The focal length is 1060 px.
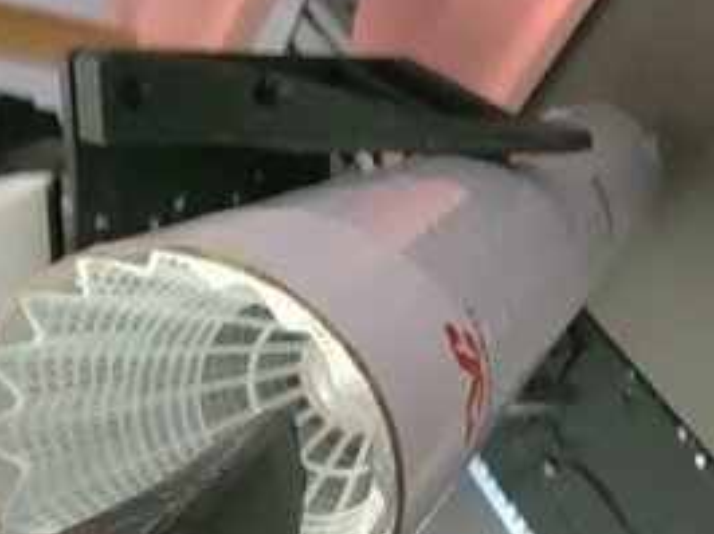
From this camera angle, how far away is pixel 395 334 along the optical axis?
0.484ft

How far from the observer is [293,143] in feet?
0.886

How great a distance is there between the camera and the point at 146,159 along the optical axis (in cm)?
27.5

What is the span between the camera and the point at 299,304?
0.452ft

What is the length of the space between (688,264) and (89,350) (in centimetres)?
39.3

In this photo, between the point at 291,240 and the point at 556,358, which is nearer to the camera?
the point at 291,240

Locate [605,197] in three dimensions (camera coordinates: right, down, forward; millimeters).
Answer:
(88, -25, 367)

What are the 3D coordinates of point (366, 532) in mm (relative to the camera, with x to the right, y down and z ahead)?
(2, 37, 148)

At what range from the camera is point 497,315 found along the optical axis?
189 mm

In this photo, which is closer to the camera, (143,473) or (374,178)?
(143,473)

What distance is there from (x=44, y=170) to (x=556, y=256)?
0.566 ft

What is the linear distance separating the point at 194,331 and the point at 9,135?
0.240 metres

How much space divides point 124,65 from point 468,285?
116 mm

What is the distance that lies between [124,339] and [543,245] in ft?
0.363

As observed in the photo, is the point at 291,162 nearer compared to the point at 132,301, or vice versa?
the point at 132,301

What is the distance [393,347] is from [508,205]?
0.103 m

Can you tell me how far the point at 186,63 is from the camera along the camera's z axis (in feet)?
0.861

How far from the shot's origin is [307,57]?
0.956 feet

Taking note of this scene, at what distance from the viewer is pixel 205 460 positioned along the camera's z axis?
12.6 cm

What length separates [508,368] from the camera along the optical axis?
0.189 m

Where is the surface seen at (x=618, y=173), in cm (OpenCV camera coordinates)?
(10.6, -3.8, 41.7)

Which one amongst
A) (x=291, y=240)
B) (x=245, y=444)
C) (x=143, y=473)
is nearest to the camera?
(x=245, y=444)

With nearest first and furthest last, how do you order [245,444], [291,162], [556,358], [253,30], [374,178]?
1. [245,444]
2. [374,178]
3. [291,162]
4. [253,30]
5. [556,358]
